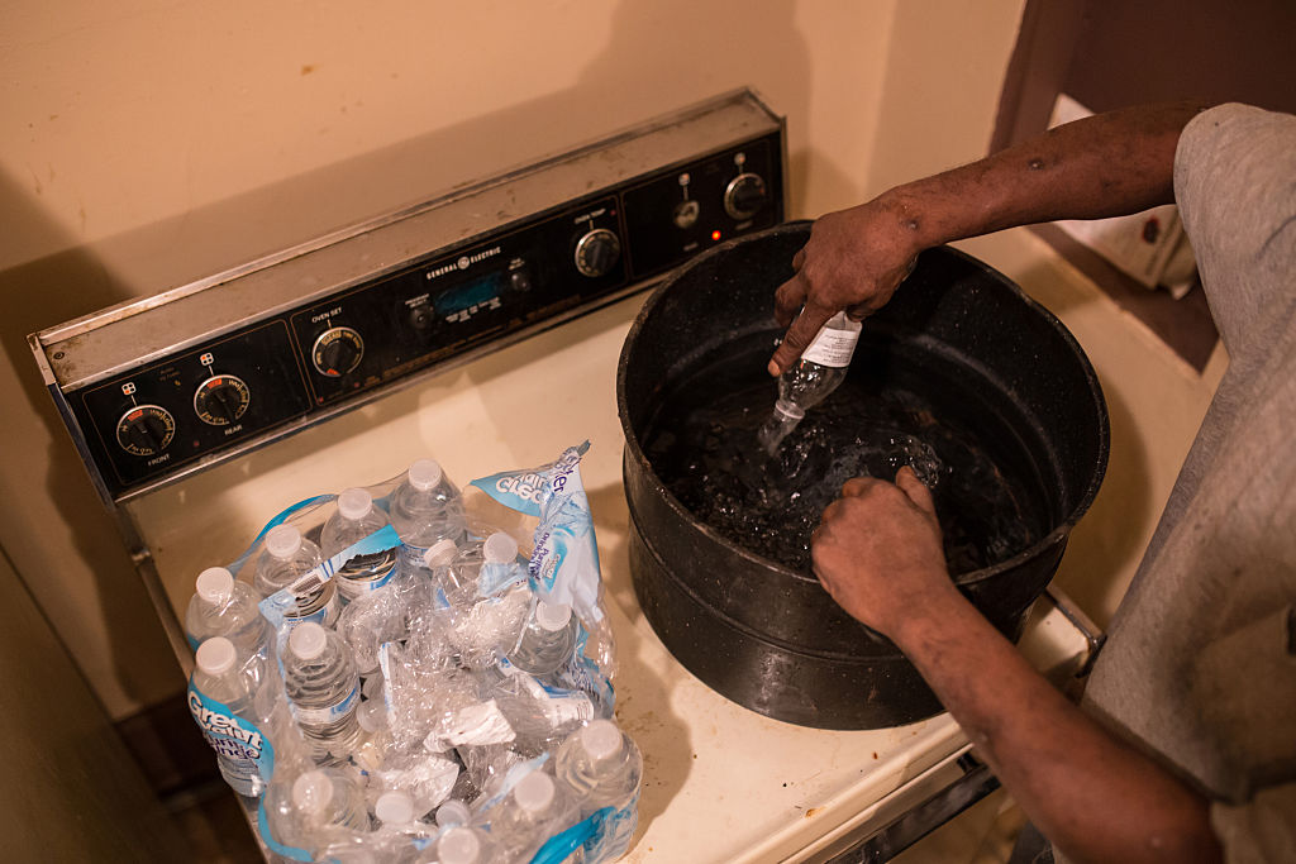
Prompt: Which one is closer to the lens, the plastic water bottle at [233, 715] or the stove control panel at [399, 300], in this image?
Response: It looks like the plastic water bottle is nearer.

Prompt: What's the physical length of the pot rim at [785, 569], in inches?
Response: About 14.7 inches.

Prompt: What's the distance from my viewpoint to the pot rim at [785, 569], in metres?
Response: 1.113 metres, roughly.

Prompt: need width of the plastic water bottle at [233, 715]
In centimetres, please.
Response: About 5.2 centimetres, judging by the image.

